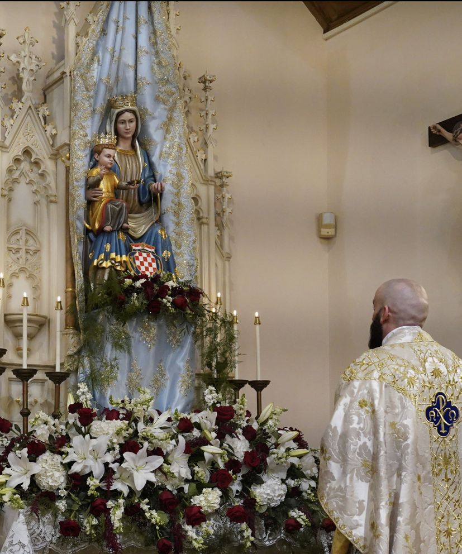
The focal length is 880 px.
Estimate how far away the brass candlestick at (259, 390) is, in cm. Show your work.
Edge pixels: (267, 380), (256, 416)
Physical span ≈ 22.1 cm
Span in the image = √((267 - 256)² + (416 - 380)²) = 38 px
Depth = focal length × physical span / span in the image = 880 × 22.1 / 38 = 511.8 cm
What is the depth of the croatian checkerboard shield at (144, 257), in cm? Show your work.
Edge pixels: (145, 243), (145, 275)
Physical span ≈ 20.0 cm
Span in the image = 275 - 243 = 32 px
Depth = focal length × physical span / span in the image = 880 × 20.0 / 32 = 550.0 cm
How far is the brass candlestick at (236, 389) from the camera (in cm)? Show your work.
Edge pixels: (235, 378), (235, 402)
Physical span ≈ 13.9 cm
Span in the image = 402 - 378 = 24 px
Depth = focal length × physical span / span in the image = 880 × 13.9 / 24 = 509.7 cm
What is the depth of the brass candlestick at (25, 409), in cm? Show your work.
Edge pixels: (15, 368), (26, 433)
Physical span ≈ 33.2 cm
Span in the image = √((26 - 15)² + (433 - 368)²) = 66 px
Depth = focal length × physical span / span in the image = 880 × 33.2 / 66 = 442.7 cm
